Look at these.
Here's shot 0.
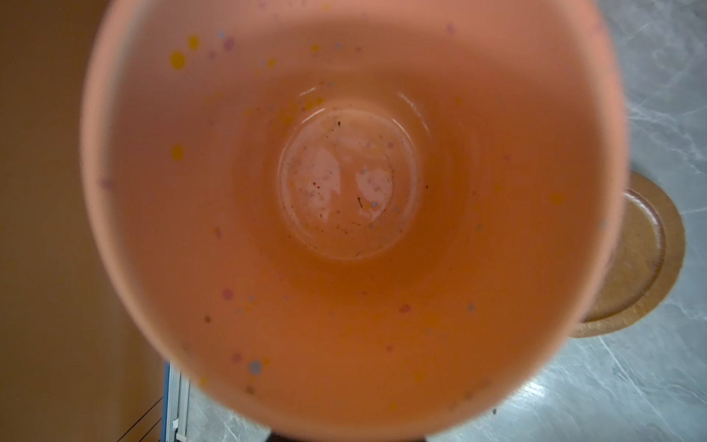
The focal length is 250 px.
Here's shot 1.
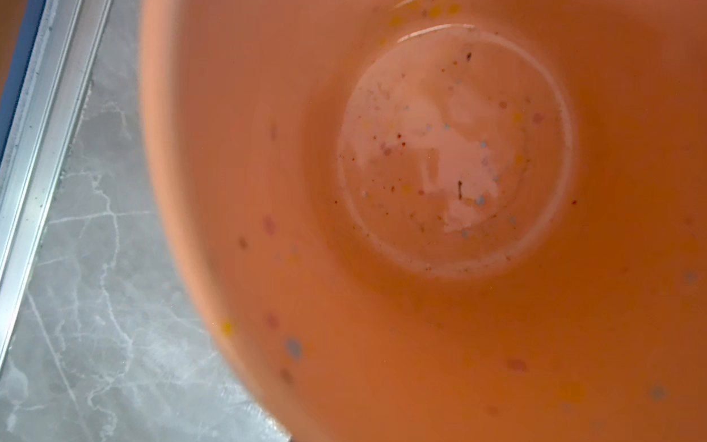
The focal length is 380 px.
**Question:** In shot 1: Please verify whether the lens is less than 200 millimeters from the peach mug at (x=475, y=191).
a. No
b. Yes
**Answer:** b.

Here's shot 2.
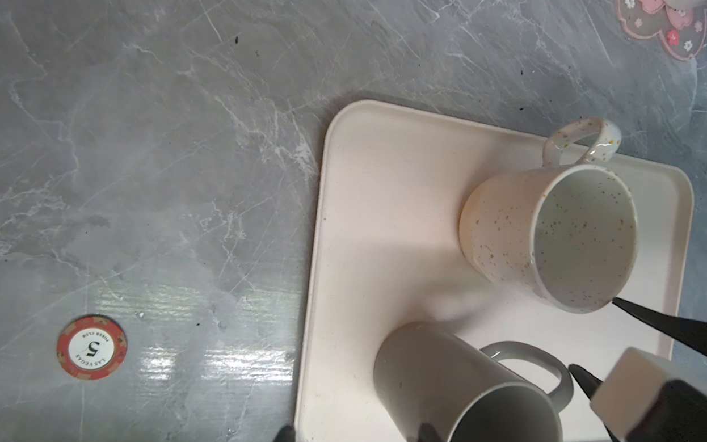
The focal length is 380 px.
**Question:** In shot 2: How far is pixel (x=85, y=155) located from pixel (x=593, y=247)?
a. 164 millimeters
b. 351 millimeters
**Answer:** b.

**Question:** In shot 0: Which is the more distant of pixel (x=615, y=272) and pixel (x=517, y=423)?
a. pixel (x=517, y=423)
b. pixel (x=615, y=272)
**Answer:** a.

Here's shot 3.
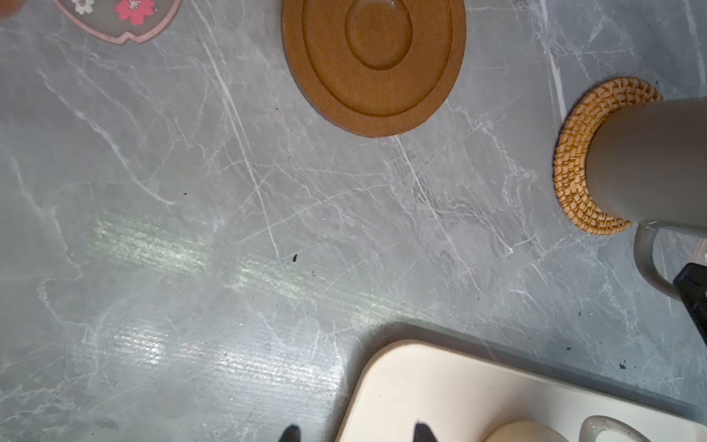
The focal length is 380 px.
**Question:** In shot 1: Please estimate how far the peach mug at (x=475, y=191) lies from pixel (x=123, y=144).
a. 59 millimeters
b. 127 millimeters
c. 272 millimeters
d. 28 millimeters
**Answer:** b.

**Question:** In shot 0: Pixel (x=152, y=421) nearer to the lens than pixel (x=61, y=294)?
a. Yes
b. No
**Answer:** b.

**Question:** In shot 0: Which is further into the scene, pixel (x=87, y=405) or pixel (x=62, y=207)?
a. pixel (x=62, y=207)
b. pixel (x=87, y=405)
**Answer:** b.

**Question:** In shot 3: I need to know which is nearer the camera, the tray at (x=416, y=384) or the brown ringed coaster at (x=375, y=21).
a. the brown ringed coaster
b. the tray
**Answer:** a.

